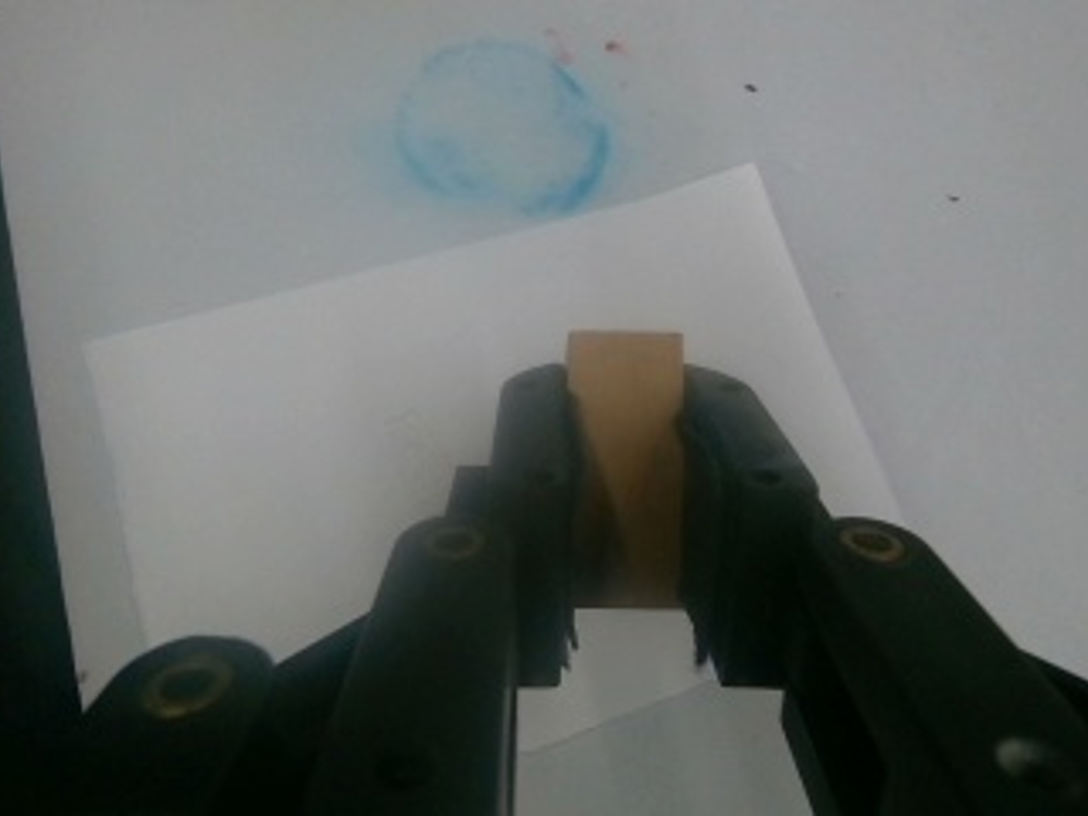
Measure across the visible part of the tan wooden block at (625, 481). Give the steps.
Actual size ≈ 3.7 cm
Endpoints: (625, 331), (625, 606)
Size in pixels = 606 - 331 = 275 px
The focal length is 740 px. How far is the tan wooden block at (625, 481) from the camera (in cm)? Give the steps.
Distance = focal length × actual size / size in pixels = 740 × 3.7 / 275 = 10.0 cm
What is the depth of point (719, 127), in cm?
17.6
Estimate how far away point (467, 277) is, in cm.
15.9
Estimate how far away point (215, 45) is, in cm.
16.3
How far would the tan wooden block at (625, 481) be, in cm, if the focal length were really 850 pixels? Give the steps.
Distance = focal length × actual size / size in pixels = 850 × 3.7 / 275 = 11.4 cm
